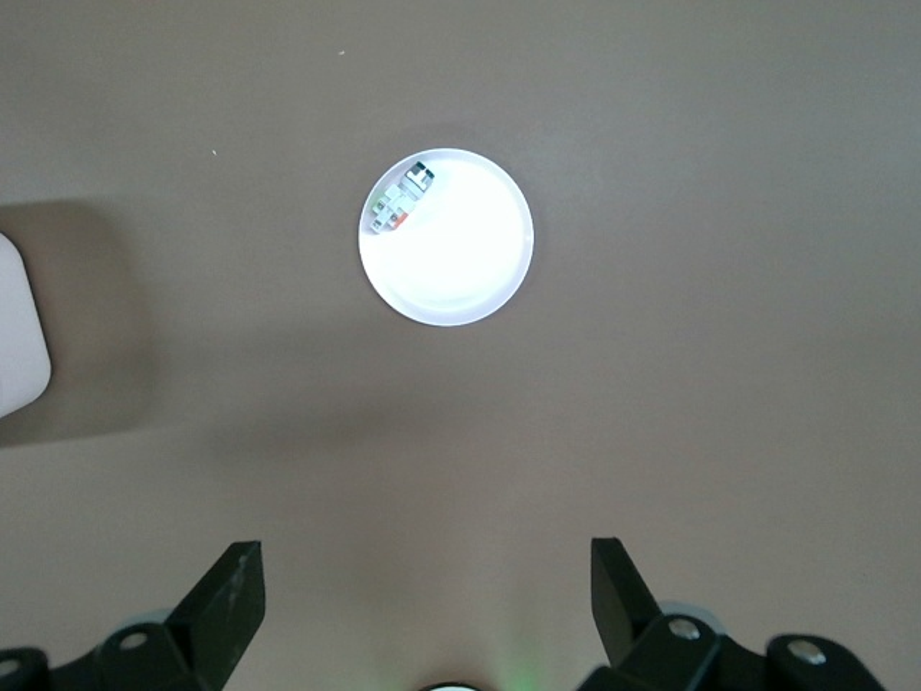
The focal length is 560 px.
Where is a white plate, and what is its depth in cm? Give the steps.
Position in the image: (452, 265)
Edges: (384, 175), (507, 298)
Apparent size = √((507 - 384)² + (298 - 175)²) = 174 px
Actual size ≈ 18.2 cm
Depth = focal length · actual size / apparent size = 560 · 18.2 / 174 = 58.6 cm
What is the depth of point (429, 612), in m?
0.691
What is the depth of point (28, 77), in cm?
55.5
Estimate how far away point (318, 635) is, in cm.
69.1
